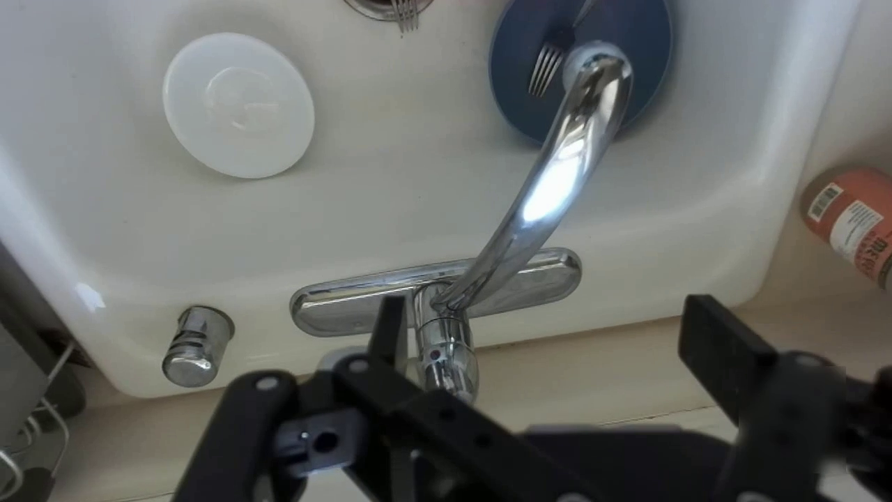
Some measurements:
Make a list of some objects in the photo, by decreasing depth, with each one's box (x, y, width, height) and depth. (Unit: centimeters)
1. white sink: [0, 0, 859, 397]; 54.0 cm
2. white plate: [163, 33, 151, 145]; 49.3 cm
3. metal fork: [528, 0, 67, 98]; 48.3 cm
4. blue plate: [489, 0, 183, 144]; 46.6 cm
5. metal dish rack: [0, 341, 75, 161]; 43.0 cm
6. orange soap bottle: [801, 167, 91, 122]; 40.2 cm
7. chrome faucet: [291, 42, 341, 360]; 30.7 cm

